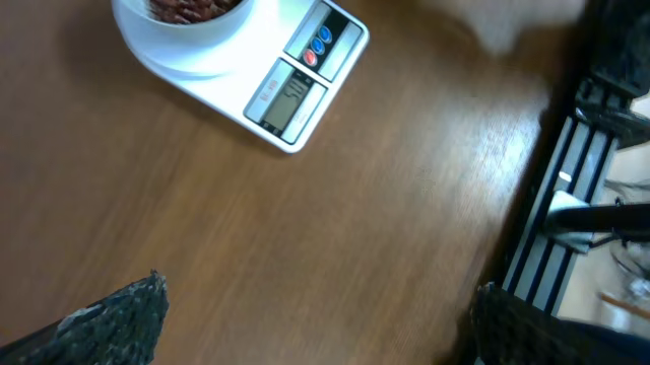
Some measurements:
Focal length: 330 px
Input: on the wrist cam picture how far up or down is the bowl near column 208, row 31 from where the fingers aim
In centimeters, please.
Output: 6.6 cm up
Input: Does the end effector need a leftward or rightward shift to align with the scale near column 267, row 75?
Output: left
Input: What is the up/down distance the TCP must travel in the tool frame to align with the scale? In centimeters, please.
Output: 2.7 cm up
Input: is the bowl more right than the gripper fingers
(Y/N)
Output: N
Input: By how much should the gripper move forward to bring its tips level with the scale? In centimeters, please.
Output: 25.2 cm
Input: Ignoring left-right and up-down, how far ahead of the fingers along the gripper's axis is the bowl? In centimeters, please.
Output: 21.3 cm
